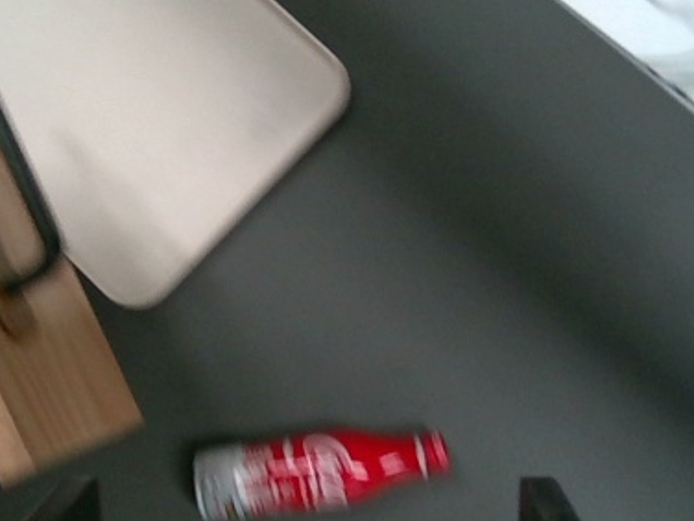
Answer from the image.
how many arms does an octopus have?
Eight
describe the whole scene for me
A red and silver bottle lies on its side on a dark grey surface. At the upper left there's a pale, flat item with rounded corners, next to a wooden piece and a curved black bar. Dark gripper parts show at the bottom edge, and something white is in the top right corner.
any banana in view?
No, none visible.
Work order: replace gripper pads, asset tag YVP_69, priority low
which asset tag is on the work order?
YVP_69
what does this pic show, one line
A wrist-camera view of a dark grey surface with a pale rounded flat item, a wooden piece and a bottle lying on its side.
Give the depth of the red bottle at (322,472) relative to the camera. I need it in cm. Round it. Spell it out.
Fifty-three centimetres.
